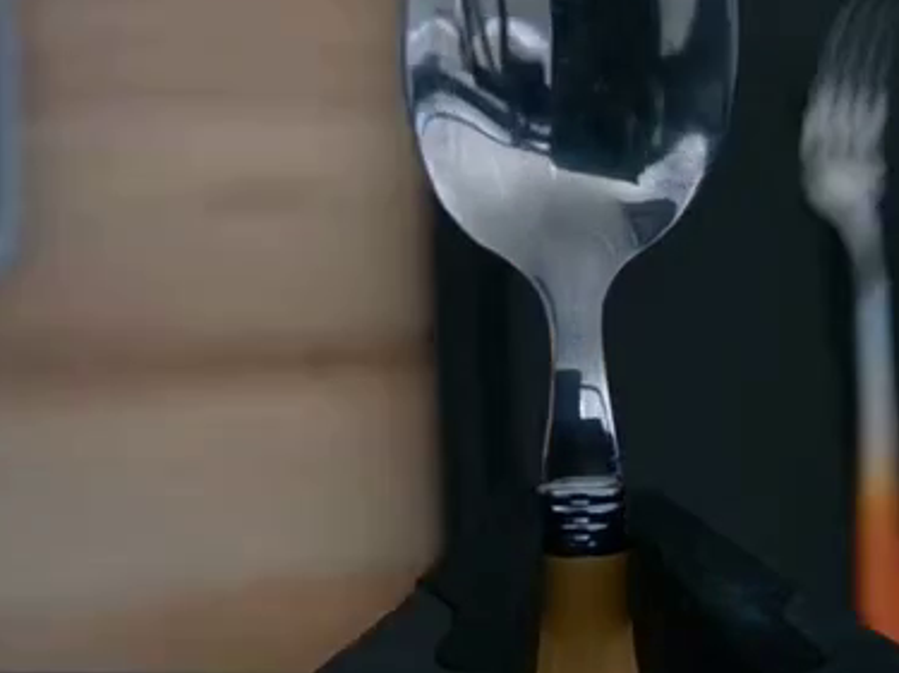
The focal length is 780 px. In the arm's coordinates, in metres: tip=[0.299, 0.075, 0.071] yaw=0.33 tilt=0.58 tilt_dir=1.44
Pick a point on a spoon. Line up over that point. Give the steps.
Spoon: at (566, 51)
Spot straight below the gripper: (456, 532)
Gap right in the image: about -0.003 m
Gap up in the image: about 0.073 m
Image right, in the arm's axes = (cos(yaw), sin(yaw)) = (cos(0.33), sin(0.33)) = (0.946, 0.324)
Image up, in the arm's axes = (-sin(yaw), cos(yaw)) = (-0.324, 0.946)
Move = gap right * image right + gap up * image up = -0.003 * (0.946, 0.324) + 0.073 * (-0.324, 0.946) = (-0.026, 0.068) m
Target = tip + move = (0.299, 0.075) + (-0.026, 0.068) = (0.273, 0.143) m
Distance to move = sqrt((-0.026)^2 + 0.068^2) = 0.073 m
Lined up to begin with (within 0.02 m)? 0.073 >= 0.02, so no
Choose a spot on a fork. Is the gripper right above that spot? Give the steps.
Fork: at (837, 149)
Spot straight below the gripper: (456, 532)
Gap right in the image: about 0.111 m
Gap up in the image: about 0.112 m
Image right, in the arm's axes = (cos(yaw), sin(yaw)) = (cos(0.33), sin(0.33)) = (0.946, 0.324)
Image up, in the arm's axes = (-sin(yaw), cos(yaw)) = (-0.324, 0.946)
Move = gap right * image right + gap up * image up = 0.111 * (0.946, 0.324) + 0.112 * (-0.324, 0.946) = (0.069, 0.142) m
Target = tip + move = (0.299, 0.075) + (0.069, 0.142) = (0.368, 0.217) m
Distance to move = sqrt(0.069^2 + 0.142^2) = 0.158 m
Lined up (within 0.02 m)? 0.158 >= 0.02, so no
